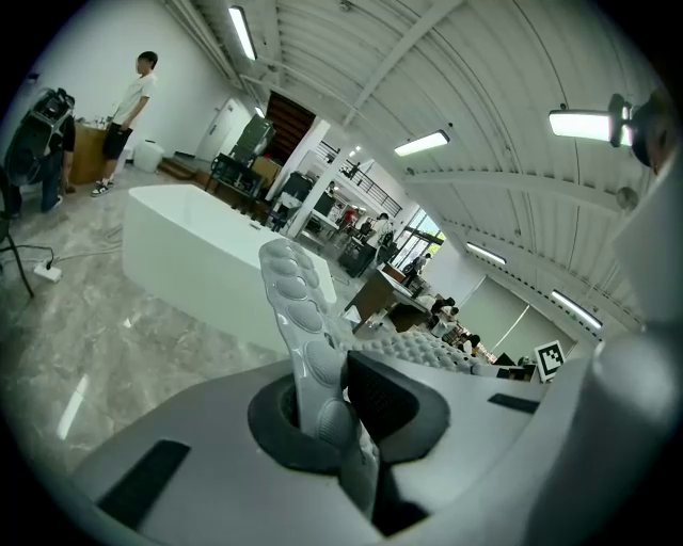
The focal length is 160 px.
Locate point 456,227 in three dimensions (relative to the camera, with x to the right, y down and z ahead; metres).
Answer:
(3.221, -1.268, 3.947)

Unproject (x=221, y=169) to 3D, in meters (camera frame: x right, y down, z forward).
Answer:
(-2.495, -2.129, 2.513)

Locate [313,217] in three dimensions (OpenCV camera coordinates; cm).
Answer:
(-69.0, -129.5, 362.9)

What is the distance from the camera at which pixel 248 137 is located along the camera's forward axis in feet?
8.330

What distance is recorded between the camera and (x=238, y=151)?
2549 mm

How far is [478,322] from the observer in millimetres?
4132

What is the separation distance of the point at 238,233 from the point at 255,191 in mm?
2698

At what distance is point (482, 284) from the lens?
4.396 meters

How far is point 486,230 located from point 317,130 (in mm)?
4629

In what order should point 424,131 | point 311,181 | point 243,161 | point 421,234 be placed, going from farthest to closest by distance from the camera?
point 421,234 → point 311,181 → point 243,161 → point 424,131

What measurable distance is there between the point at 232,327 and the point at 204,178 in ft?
11.777

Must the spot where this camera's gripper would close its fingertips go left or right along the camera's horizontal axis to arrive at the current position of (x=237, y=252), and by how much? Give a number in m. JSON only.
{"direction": "left", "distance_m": 0.551}

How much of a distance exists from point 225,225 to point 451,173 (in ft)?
10.609

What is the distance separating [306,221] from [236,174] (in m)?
1.822

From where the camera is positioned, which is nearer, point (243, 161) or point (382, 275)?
point (382, 275)

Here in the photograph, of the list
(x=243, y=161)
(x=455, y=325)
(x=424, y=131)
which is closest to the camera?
(x=424, y=131)

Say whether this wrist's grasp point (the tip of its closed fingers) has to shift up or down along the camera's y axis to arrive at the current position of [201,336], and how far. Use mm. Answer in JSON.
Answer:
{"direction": "down", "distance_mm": 333}

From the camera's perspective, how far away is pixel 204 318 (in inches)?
32.12

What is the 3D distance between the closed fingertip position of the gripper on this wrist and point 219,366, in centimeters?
101.9

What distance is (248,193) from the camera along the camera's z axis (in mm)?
2869

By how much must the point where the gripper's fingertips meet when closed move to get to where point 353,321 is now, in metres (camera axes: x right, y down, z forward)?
(0.142, 0.620, 2.024)

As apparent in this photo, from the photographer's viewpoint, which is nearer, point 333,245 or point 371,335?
point 371,335

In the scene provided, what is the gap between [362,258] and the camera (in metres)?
3.780

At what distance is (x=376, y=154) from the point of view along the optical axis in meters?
3.184

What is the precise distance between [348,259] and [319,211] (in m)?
1.394

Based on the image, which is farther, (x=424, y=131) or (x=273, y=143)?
(x=273, y=143)

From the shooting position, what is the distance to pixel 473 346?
3.657m
